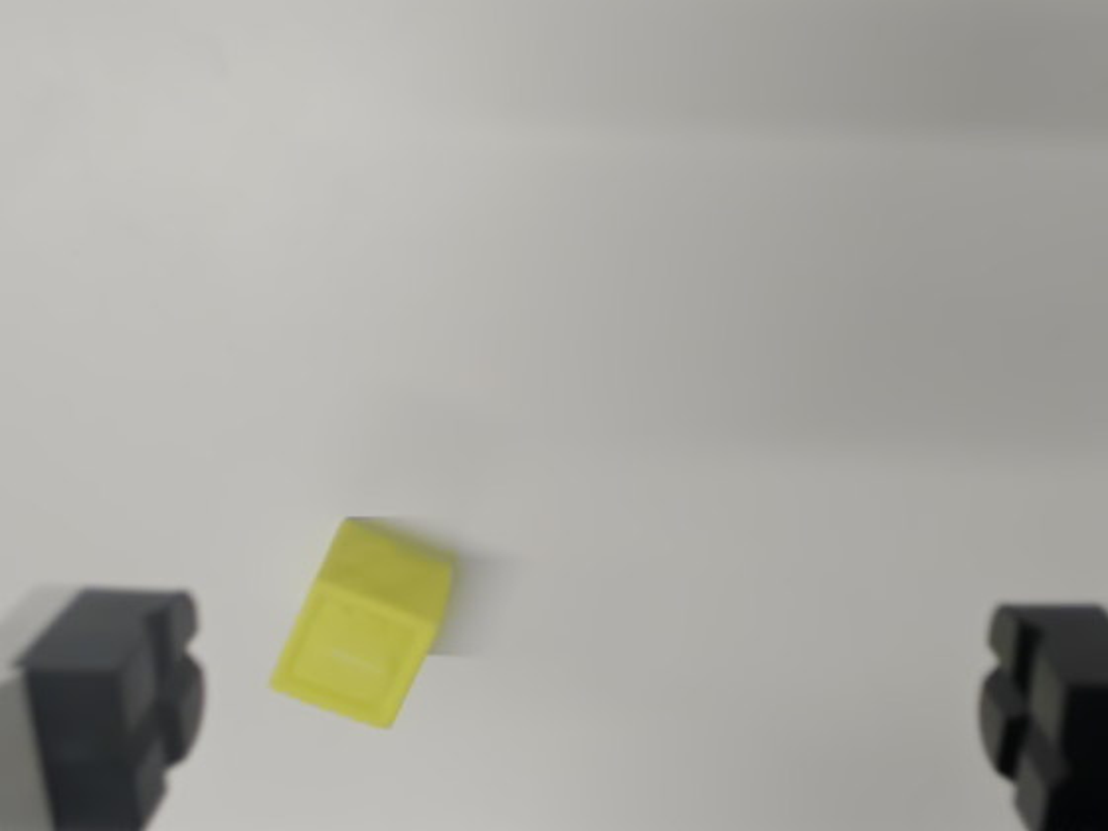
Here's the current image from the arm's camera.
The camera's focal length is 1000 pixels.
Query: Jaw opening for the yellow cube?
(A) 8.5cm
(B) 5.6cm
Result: B
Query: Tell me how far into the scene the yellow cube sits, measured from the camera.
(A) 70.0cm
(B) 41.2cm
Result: B
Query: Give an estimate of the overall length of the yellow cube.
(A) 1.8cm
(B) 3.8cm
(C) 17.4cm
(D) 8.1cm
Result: D
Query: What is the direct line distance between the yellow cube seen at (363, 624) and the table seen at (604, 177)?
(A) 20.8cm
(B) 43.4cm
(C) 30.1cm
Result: A
